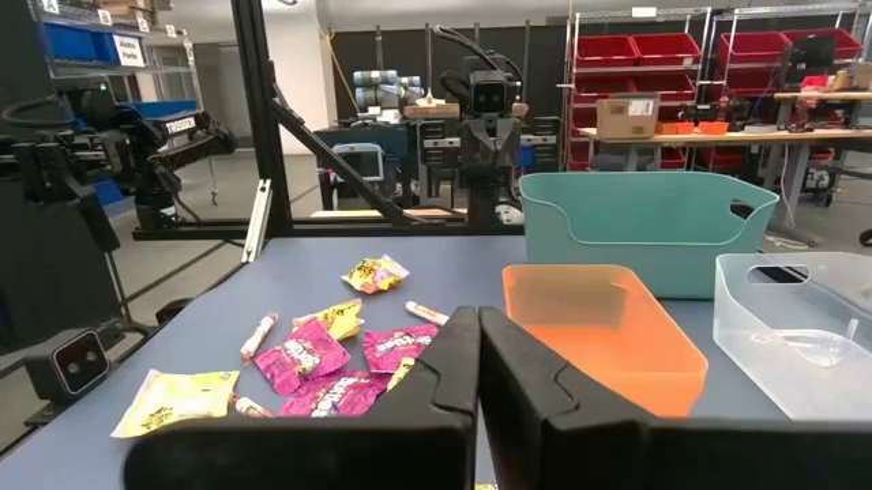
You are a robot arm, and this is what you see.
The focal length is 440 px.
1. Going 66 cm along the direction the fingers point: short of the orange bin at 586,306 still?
No.
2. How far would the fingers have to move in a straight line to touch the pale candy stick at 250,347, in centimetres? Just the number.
38.2
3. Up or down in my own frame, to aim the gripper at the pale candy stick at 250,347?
down
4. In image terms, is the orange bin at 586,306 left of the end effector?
No.
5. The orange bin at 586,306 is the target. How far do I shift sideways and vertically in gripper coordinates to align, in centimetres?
right by 14.0 / down by 16.1
